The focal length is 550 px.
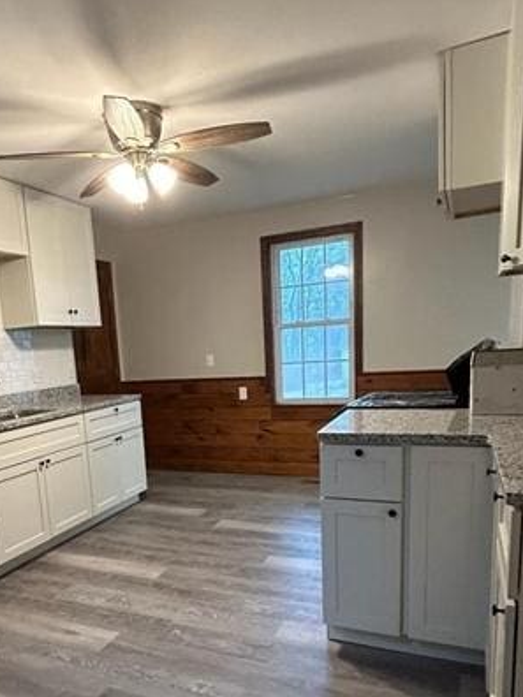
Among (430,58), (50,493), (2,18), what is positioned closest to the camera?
(2,18)

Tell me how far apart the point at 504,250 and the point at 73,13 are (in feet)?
5.76

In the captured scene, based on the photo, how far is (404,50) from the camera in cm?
259

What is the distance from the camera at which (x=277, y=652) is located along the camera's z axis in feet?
6.97

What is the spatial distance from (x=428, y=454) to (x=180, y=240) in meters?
3.91

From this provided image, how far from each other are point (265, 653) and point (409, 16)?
98.5 inches

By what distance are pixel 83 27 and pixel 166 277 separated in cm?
341

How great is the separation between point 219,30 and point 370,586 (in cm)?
220

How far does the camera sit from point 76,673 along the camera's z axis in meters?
1.94

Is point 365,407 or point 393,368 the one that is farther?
point 393,368

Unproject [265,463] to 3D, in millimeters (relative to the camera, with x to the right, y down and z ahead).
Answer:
(11, 1127, 5106)

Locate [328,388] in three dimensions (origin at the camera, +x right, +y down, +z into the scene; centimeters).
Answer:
(56, 41, 505)

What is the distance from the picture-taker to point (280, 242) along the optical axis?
5141mm

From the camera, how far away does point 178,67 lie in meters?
2.49

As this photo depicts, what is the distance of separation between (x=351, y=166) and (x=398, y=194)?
773 mm

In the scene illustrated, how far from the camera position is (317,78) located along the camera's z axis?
109 inches

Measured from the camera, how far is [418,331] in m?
4.73

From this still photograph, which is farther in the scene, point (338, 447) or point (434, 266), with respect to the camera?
point (434, 266)

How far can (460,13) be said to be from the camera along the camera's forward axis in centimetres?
236

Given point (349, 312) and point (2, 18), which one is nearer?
point (2, 18)

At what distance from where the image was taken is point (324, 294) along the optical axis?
507 centimetres

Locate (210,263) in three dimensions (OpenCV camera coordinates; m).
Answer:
(-0.52, -0.74, 5.33)

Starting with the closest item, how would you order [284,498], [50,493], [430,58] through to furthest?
[430,58] → [50,493] → [284,498]
